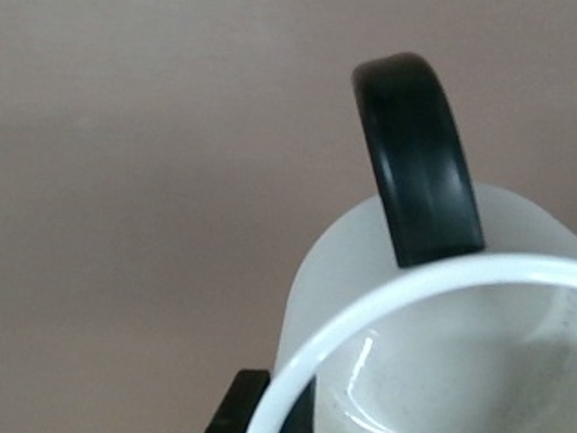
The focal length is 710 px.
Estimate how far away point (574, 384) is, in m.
0.185
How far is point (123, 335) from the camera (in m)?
0.488
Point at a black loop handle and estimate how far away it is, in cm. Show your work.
Location: (406, 116)
Edges: (393, 58), (442, 256)
Span in pixels = √((442 - 393)² + (256 - 58)²) = 204 px
Real span ≈ 3.4 cm
Distance = focal length · real span / span in pixels = 710 · 3.4 / 204 = 11.8 cm
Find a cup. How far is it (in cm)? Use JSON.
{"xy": [466, 338], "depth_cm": 19.5}
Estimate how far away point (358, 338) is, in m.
0.201
